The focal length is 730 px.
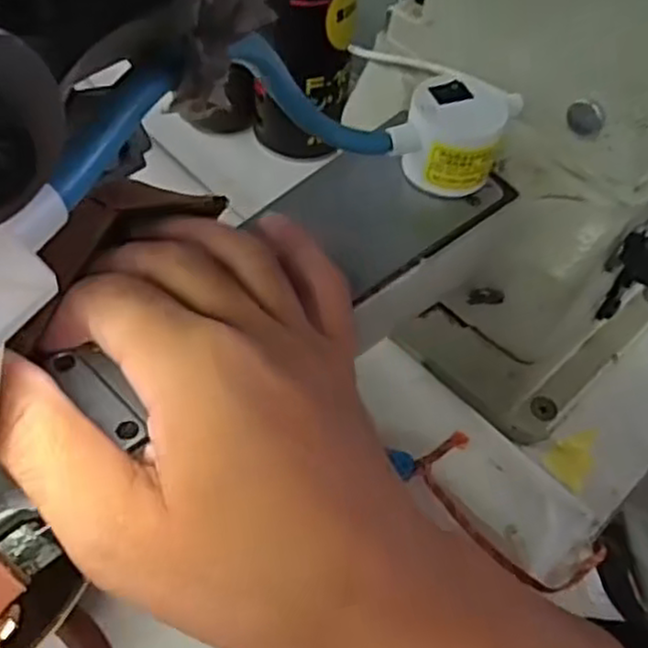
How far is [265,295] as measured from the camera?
223 mm

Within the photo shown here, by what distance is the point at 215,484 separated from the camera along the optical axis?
0.552 ft

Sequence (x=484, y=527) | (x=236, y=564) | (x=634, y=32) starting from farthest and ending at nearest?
1. (x=484, y=527)
2. (x=634, y=32)
3. (x=236, y=564)

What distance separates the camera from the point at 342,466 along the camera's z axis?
18.2 cm

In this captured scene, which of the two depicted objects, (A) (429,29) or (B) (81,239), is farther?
(A) (429,29)

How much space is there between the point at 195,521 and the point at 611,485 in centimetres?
29.7

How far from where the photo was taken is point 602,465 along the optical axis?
397mm

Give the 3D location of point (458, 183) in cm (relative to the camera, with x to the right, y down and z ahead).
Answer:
(5.2, -5.4, 28.1)

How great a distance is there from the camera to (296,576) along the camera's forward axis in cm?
16.9

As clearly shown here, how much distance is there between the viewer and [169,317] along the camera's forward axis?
18.7 centimetres

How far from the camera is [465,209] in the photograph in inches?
11.29

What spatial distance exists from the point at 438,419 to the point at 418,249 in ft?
0.43

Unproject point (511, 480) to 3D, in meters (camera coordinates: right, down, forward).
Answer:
(0.095, 0.079, 0.358)

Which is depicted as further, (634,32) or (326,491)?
(634,32)

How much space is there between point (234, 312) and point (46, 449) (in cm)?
6.3

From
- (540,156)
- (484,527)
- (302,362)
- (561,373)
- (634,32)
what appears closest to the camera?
(302,362)

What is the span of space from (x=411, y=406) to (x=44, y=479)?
23.3 cm

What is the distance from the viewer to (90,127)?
5.15 inches

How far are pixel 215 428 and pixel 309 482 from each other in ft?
0.09

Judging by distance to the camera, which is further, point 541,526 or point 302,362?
point 541,526

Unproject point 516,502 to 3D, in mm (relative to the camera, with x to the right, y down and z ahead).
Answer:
(95, 88, 349)

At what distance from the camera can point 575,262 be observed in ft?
1.02

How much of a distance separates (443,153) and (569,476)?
21.0cm
